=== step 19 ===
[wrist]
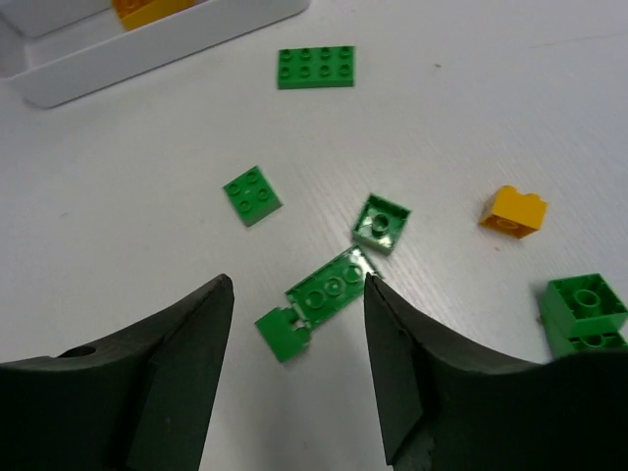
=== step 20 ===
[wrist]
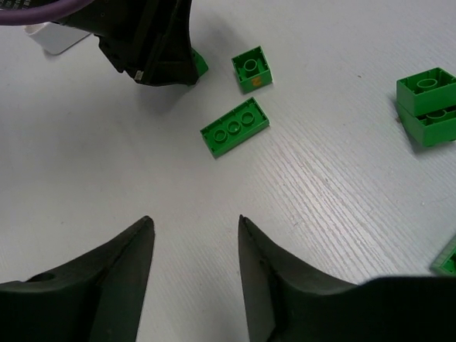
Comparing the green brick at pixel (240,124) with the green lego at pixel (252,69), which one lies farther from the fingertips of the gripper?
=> green lego
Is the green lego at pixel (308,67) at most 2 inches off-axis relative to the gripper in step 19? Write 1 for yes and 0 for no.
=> 1
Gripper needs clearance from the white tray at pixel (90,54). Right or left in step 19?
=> right
